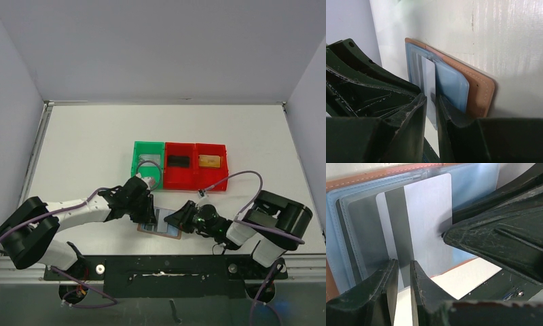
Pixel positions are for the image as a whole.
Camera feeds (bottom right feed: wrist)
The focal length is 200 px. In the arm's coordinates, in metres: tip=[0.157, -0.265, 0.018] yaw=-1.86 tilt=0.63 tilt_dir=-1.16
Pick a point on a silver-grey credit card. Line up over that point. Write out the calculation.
Silver-grey credit card: at (424, 217)
Where the gripper would land: (395, 255)
Offset right in the picture ≈ 0.024 m
Offset up in the picture ≈ 0.026 m
Picture right, in the arm's axes = (cos(yaw), sin(yaw)) = (cos(-1.86), sin(-1.86)) = (-0.285, -0.958)
Picture up, in the arm's axes = (-sin(yaw), cos(yaw)) = (0.958, -0.285)
Move = offset right × picture right + offset up × picture up = 0.024 × (-0.285, -0.958) + 0.026 × (0.958, -0.285) = (0.018, -0.030) m
Goal = tip + move = (0.157, -0.265) + (0.018, -0.030) = (0.175, -0.295) m
Length of the move = √(0.018² + (-0.030)²) = 0.035 m
Lined up already (within 0.02 m)? 0.035 ≥ 0.02, so no
